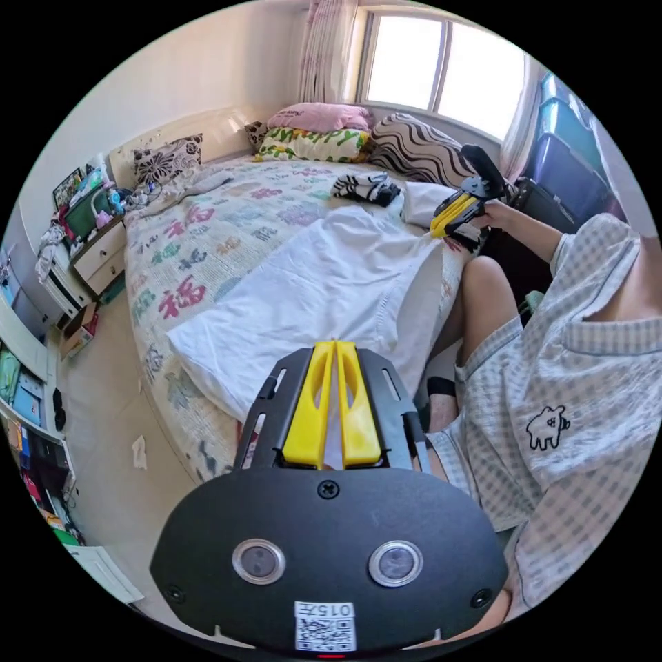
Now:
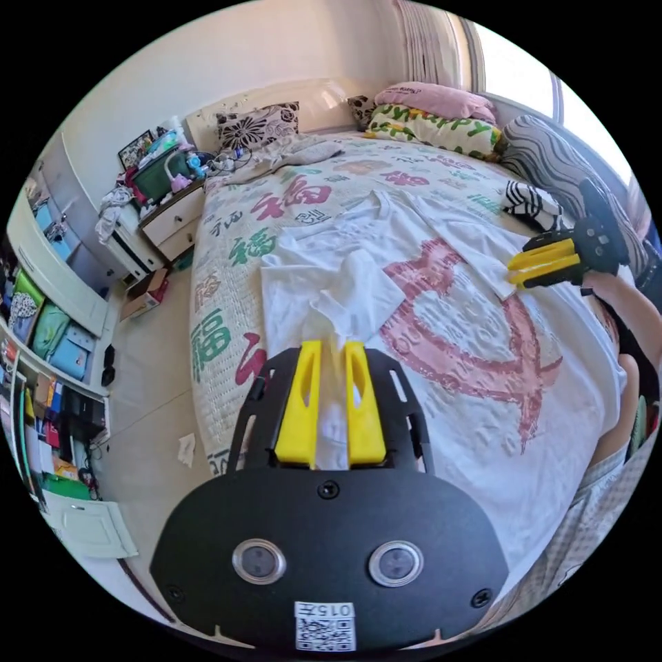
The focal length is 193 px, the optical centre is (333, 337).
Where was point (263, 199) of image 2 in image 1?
[170, 224]
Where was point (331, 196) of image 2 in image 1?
[213, 215]
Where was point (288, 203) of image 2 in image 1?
[186, 224]
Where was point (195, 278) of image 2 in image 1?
[129, 282]
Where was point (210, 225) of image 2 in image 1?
[135, 249]
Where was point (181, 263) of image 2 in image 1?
[108, 296]
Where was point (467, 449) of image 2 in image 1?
[265, 304]
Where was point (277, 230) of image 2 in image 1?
[179, 242]
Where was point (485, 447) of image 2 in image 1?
[279, 303]
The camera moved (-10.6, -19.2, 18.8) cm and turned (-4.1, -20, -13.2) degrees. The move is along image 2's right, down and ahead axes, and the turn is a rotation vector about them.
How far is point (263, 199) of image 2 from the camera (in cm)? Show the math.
Match in image 1: (170, 224)
Lens distortion: too large to triangulate
Estimated depth ≈ 43.8 cm
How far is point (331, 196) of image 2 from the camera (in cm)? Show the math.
Match in image 1: (213, 215)
Lens distortion: too large to triangulate
Estimated depth ≈ 37.6 cm
